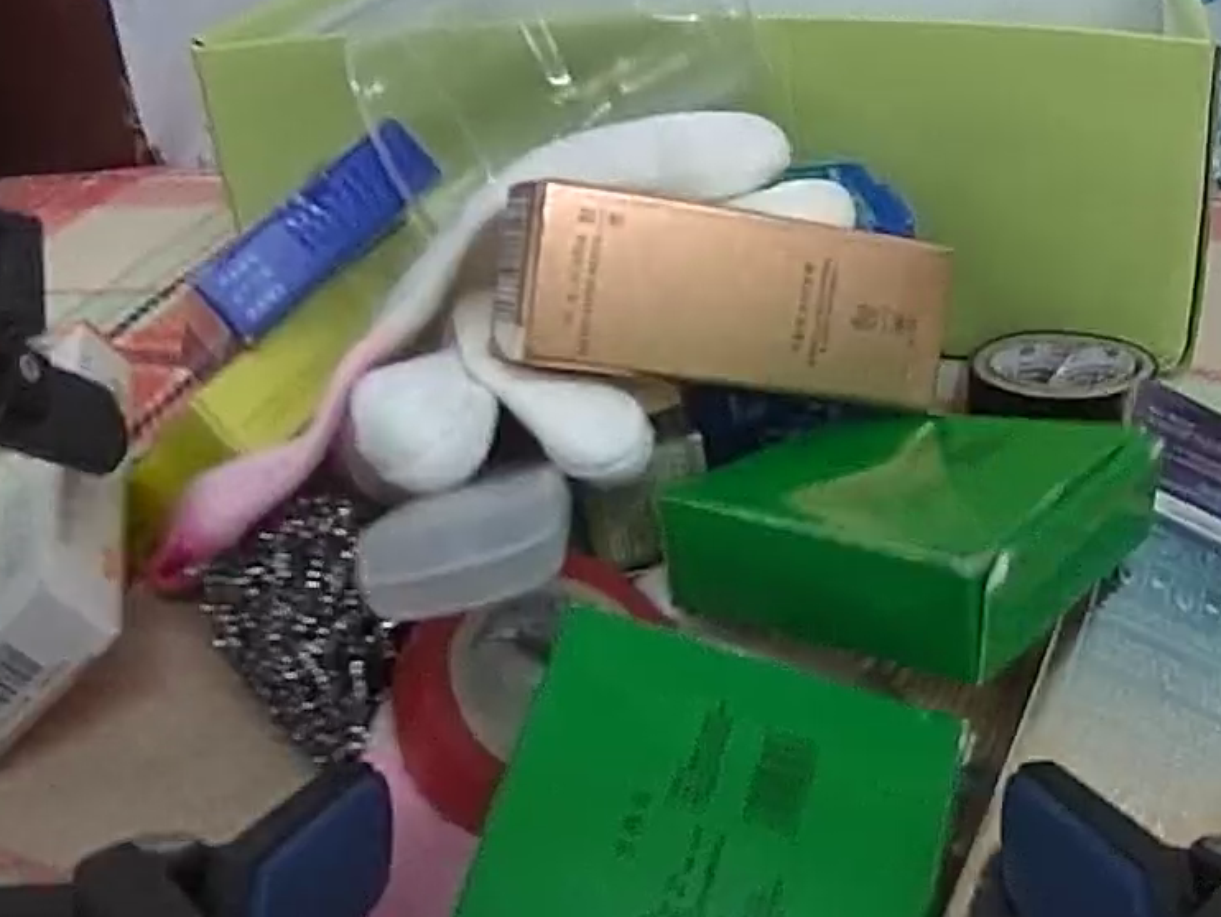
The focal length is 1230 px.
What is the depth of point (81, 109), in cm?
53.3
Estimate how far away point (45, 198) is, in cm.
50.8
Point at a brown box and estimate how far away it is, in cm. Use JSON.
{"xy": [690, 292], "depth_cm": 20.2}
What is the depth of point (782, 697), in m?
0.170
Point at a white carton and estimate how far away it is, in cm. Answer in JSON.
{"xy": [13, 581], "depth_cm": 20.5}
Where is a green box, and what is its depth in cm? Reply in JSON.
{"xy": [928, 544], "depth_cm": 16.9}
